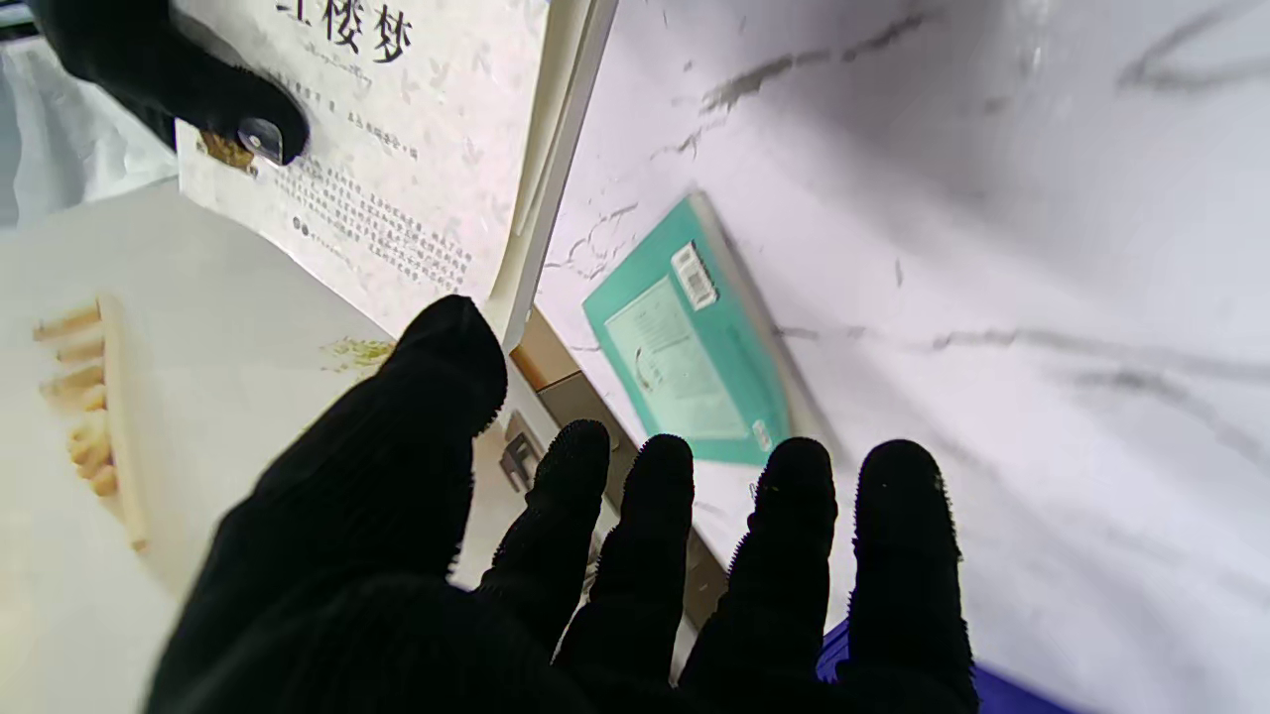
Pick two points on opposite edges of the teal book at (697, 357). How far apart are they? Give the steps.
Physical size ≈ 14.3 cm
Endpoints: (639, 243), (752, 463)
Size in the image = √((752 - 639)² + (463 - 243)²) = 247 px
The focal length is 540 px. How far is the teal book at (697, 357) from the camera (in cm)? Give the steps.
Distance from the camera = focal length × physical size / size in the image = 540 × 14.3 / 247 = 31.3 cm
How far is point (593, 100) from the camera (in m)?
0.299
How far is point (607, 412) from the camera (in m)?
0.716
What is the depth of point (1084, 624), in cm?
18.0
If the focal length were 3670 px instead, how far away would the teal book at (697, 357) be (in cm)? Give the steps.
Distance from the camera = focal length × physical size / size in the image = 3670 × 14.3 / 247 = 212.5 cm
